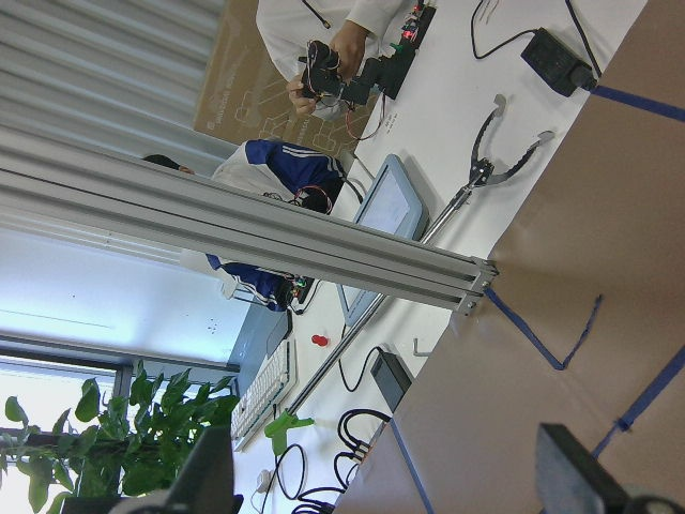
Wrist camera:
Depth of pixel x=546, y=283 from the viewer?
The estimated depth of pixel x=546, y=283 from the camera is 20.0 inches.
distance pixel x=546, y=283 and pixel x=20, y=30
Going straight from pixel x=546, y=283 to pixel x=20, y=30 covers 128.3 inches.
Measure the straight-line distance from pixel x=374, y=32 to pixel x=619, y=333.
A straight line from pixel x=374, y=32 to pixel x=619, y=333 would be 39.7 inches long.
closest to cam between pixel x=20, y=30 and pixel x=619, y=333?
The nearer to the camera, of pixel x=20, y=30 and pixel x=619, y=333, is pixel x=619, y=333.
